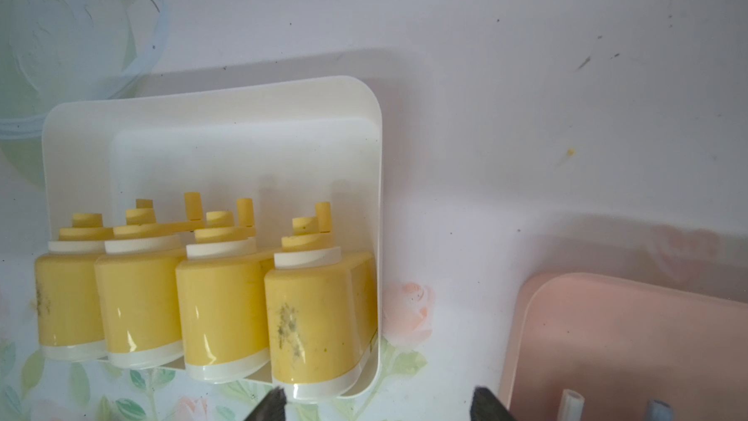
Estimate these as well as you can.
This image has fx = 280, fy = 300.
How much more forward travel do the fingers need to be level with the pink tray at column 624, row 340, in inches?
Estimated 2.8 in.
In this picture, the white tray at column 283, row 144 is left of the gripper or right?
It's left for the white tray at column 283, row 144.
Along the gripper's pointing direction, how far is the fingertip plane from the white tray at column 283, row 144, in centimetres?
Still 16.5 cm.
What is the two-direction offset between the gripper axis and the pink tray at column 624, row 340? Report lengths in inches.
The alignment correction needed for the pink tray at column 624, row 340 in the gripper frame is 6.1 in to the right and 1.8 in down.
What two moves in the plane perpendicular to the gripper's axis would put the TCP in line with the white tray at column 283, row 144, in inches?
Move the gripper 3.0 in to the left and 2.0 in up.
